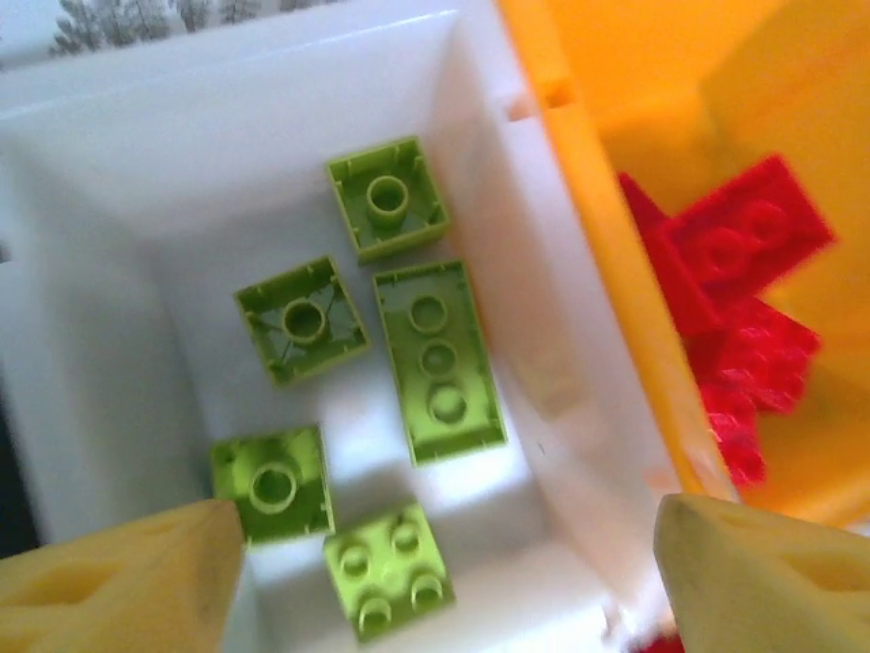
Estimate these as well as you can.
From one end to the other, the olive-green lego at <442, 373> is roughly six centimetres.
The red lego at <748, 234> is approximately four centimetres in width.
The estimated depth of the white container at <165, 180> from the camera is fourteen centimetres.
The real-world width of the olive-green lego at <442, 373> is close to three centimetres.
